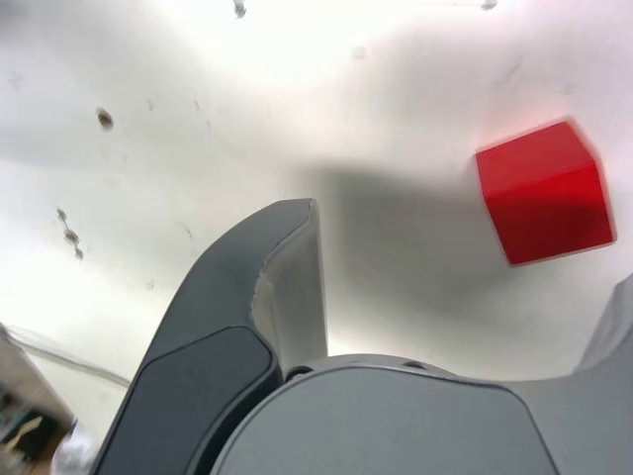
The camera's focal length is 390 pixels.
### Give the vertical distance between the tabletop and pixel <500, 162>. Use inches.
0.7 in

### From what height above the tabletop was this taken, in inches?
7.1 in

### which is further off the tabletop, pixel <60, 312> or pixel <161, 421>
pixel <161, 421>

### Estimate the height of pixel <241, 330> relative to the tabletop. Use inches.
5.4 in

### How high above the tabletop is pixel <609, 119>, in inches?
0.0 in

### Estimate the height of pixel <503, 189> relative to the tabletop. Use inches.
1.6 in

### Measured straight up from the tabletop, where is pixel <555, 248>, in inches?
1.7 in

